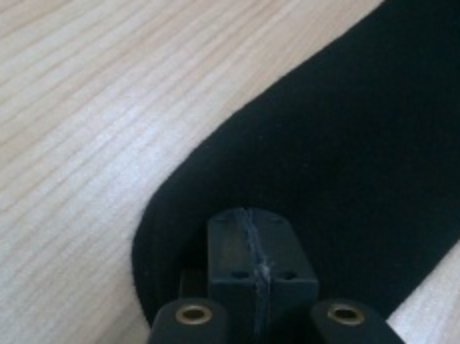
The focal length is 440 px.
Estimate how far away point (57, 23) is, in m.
0.144
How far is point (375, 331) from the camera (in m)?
0.067
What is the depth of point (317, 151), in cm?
12.1
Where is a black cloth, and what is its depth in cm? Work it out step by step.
Location: (379, 147)
Edges: (289, 75), (447, 250)
Size in the image = √((447 − 289)² + (250 − 75)²) = 236 px
Real size ≈ 7.6 cm
Depth = focal length × real size / size in the image = 440 × 7.6 / 236 = 14.2 cm
